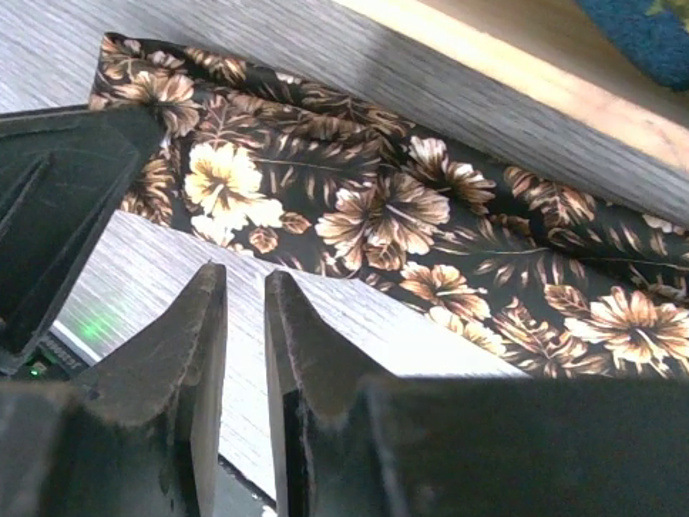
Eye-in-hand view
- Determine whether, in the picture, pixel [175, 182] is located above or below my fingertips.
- above
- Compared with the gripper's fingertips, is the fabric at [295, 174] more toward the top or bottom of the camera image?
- top
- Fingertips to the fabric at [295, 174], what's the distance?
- 3.2 cm
